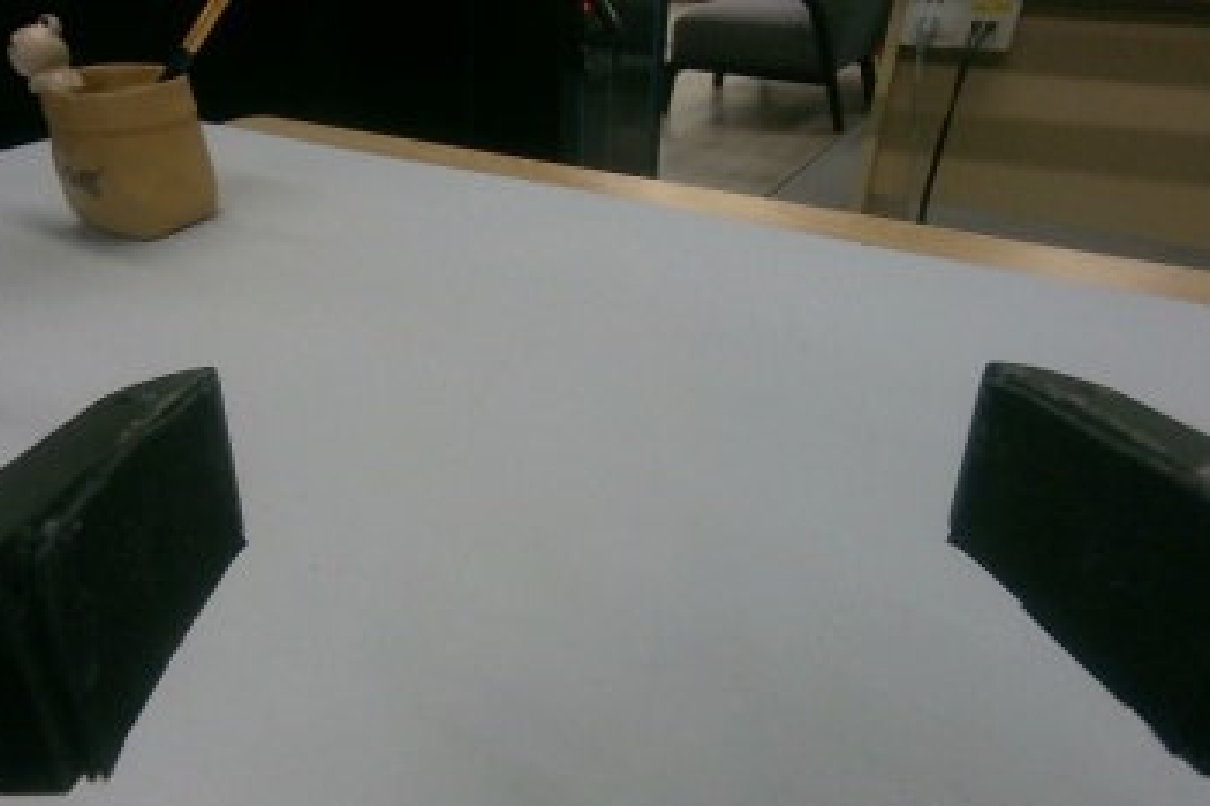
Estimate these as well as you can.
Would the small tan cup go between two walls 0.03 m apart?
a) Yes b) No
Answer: b) No
